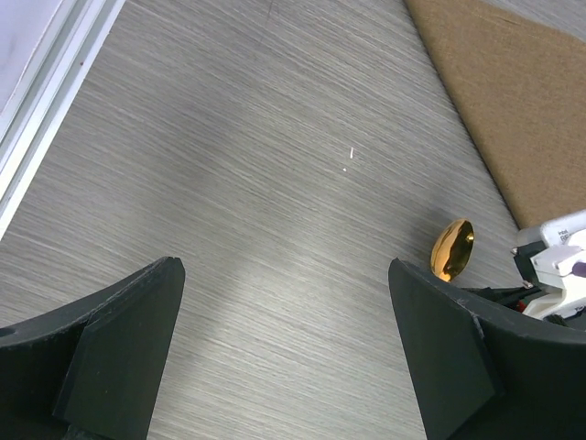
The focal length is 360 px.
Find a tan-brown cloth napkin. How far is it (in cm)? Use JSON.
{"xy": [511, 71], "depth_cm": 36.8}
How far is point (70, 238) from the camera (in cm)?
31.0
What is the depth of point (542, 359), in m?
0.060
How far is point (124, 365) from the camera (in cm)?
9.7
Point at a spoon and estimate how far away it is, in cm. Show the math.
Location: (452, 247)
Opposite edges: (437, 241), (469, 257)
Apparent size = sqrt((469 - 437)^2 + (257 - 241)^2) = 36 px
True size: about 3.5 cm
Distance from the camera = focal length * true size / apparent size = 360 * 3.5 / 36 = 35.0 cm
